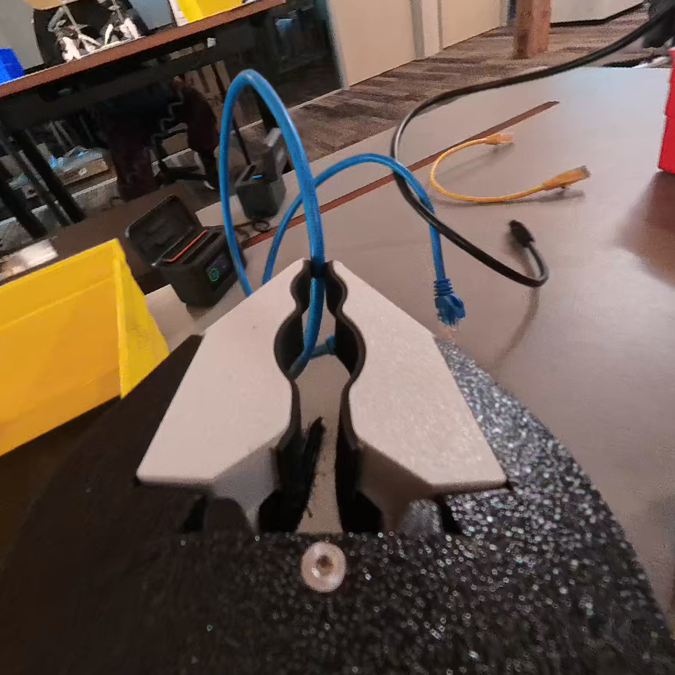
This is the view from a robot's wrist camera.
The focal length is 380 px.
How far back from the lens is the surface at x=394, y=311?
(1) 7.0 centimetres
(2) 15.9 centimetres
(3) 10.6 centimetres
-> (3) 10.6 centimetres
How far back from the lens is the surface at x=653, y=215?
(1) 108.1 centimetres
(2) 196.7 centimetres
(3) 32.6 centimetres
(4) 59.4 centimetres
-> (3) 32.6 centimetres
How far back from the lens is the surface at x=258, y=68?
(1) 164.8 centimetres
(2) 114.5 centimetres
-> (1) 164.8 centimetres
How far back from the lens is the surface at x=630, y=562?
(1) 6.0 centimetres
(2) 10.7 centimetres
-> (1) 6.0 centimetres
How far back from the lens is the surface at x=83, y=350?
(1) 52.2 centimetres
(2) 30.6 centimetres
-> (2) 30.6 centimetres
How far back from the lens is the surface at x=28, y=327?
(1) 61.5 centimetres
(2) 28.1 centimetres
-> (2) 28.1 centimetres
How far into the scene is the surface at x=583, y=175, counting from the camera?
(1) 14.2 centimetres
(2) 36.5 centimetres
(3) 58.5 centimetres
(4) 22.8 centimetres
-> (2) 36.5 centimetres
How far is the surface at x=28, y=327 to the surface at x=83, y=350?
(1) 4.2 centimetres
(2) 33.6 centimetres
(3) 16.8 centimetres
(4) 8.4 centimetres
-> (1) 4.2 centimetres
